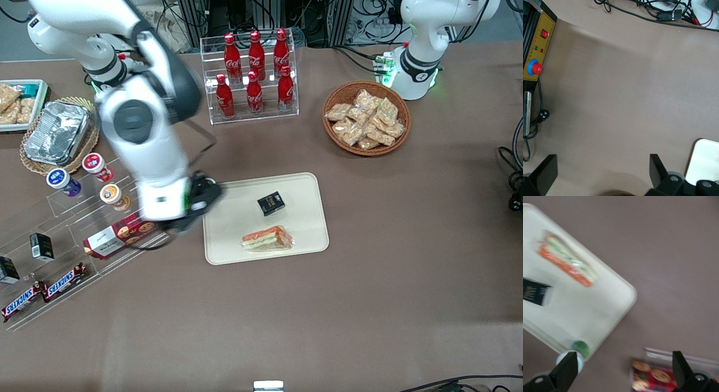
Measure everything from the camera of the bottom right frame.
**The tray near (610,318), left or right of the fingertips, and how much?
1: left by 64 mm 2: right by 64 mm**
1

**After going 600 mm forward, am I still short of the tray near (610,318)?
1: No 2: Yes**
1

